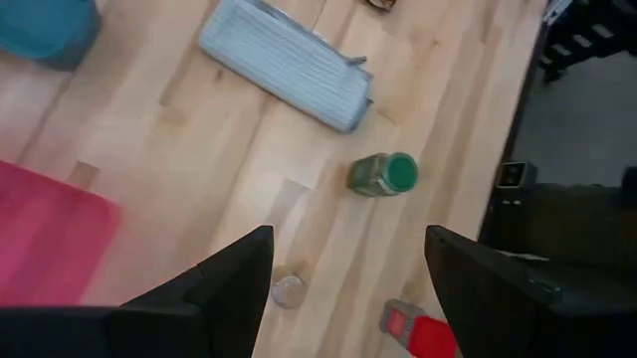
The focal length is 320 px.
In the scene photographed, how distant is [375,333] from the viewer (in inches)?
17.49

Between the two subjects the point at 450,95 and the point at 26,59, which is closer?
the point at 26,59

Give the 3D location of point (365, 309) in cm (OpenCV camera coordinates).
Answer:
(6.1, 17.6, 44.2)

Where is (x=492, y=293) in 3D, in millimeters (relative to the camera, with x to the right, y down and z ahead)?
(38, 25, 72)

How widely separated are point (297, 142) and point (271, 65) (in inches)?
4.05

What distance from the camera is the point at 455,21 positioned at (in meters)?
0.525

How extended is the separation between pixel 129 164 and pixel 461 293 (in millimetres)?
389

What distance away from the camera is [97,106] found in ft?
1.198

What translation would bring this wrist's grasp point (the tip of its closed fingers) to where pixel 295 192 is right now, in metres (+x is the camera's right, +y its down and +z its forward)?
(-0.045, -0.005, 0.316)

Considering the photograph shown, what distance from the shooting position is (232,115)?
0.409m

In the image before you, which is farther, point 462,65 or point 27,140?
point 462,65

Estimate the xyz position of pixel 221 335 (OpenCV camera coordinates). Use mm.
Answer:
(-21, 32, 66)

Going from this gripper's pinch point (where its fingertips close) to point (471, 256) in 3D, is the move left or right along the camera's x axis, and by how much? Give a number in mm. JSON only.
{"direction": "right", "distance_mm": 27}

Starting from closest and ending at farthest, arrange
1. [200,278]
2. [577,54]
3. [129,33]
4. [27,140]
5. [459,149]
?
[200,278]
[27,140]
[129,33]
[459,149]
[577,54]

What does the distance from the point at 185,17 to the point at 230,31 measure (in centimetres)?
6.5

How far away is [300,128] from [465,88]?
0.288m

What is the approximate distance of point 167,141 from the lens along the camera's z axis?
0.385m

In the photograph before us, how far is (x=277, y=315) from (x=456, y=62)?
18.47 inches

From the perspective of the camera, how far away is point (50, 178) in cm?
34.7

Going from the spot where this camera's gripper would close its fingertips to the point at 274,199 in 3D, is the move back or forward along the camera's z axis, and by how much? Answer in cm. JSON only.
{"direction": "forward", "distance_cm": 30.7}

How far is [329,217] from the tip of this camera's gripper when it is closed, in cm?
32.8

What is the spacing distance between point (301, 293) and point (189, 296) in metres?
0.377

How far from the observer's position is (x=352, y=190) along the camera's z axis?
436 mm

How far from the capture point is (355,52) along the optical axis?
466 millimetres

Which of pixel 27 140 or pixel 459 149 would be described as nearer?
pixel 27 140

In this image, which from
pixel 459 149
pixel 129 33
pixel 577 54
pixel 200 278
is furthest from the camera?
pixel 577 54

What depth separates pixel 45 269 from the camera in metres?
0.340
